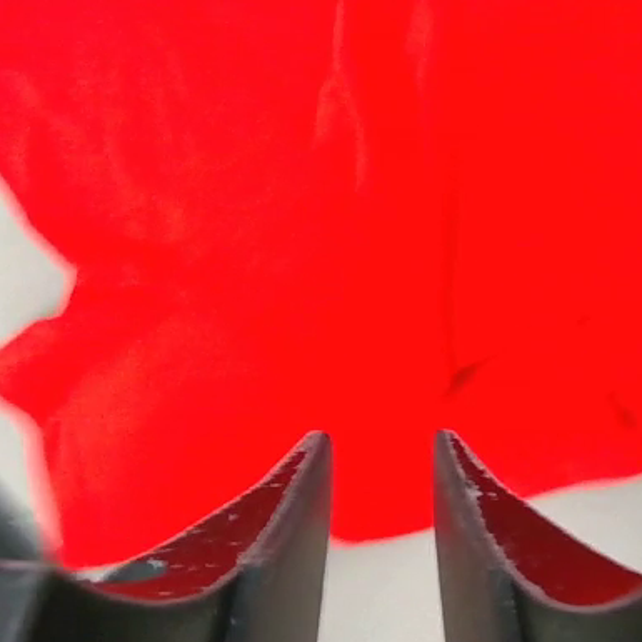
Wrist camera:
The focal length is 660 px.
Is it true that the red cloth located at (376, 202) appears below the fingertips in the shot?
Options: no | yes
no
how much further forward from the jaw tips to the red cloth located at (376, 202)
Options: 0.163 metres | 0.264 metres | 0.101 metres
0.163 metres
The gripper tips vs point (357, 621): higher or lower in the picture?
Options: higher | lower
higher
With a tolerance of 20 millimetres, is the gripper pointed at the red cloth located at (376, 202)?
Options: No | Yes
No
